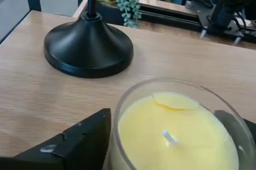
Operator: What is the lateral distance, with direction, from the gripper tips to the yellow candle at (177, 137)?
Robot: 0.2 centimetres right
